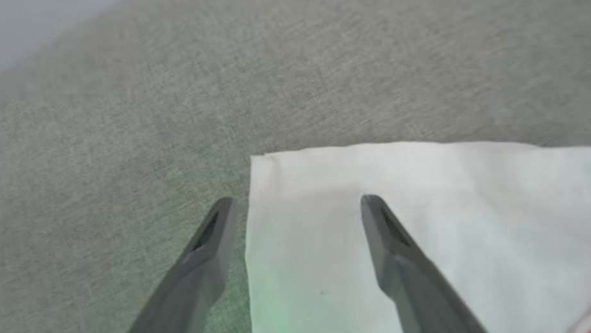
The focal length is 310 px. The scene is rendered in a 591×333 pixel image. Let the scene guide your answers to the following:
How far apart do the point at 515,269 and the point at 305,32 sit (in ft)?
0.42

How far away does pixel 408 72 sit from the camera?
0.429 feet

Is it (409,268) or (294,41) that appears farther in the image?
(294,41)

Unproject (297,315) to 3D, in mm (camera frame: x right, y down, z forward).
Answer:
(0, 57, 121)

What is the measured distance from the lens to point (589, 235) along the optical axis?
0.11 meters

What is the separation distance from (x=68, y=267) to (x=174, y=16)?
12.3 cm

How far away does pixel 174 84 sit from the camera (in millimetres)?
140

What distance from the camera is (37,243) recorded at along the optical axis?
0.443ft

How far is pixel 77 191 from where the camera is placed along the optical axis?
0.447ft

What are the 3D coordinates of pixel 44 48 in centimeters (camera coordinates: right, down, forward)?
(-12.6, -5.9, 15.0)

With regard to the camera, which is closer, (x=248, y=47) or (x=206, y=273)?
(x=206, y=273)

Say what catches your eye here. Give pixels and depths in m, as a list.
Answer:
- white sleeve (469,212): 0.119 m

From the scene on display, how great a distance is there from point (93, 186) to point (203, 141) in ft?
0.17

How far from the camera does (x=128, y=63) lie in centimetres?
14.4

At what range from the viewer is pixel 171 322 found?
0.06 metres

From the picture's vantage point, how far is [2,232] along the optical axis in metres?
0.14

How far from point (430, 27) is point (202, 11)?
0.10 m
